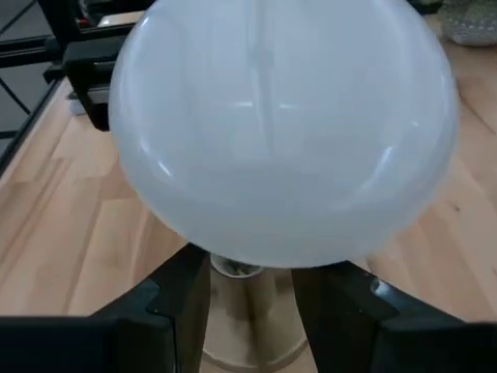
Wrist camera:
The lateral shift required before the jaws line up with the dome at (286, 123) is 0.004 metres right.
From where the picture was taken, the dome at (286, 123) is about 0.072 metres away.
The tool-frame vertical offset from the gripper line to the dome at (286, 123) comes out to 0.044 metres up.
